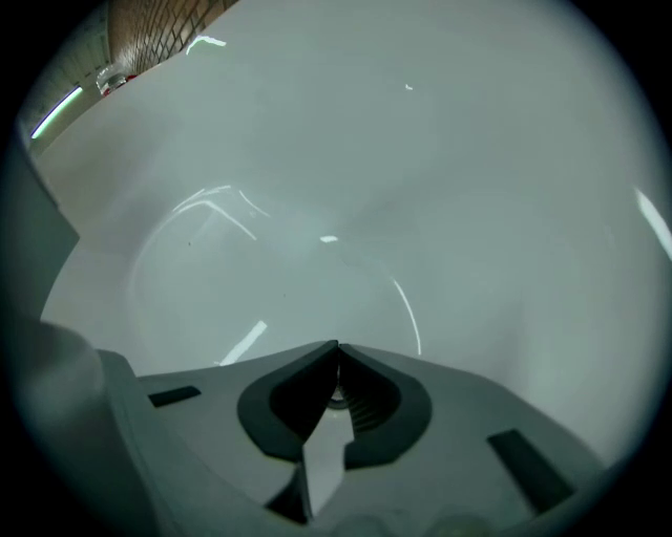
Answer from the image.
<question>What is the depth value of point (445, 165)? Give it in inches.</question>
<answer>I'd estimate 5.1 inches.</answer>
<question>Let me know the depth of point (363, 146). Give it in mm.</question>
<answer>Approximately 159 millimetres.</answer>
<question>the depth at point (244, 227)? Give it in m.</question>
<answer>Maybe 0.255 metres.</answer>
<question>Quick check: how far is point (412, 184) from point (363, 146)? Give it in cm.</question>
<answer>Straight line: 7.2 centimetres.</answer>
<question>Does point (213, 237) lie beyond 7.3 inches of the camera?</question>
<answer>Yes</answer>
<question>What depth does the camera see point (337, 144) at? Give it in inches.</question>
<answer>Maybe 6.8 inches.</answer>
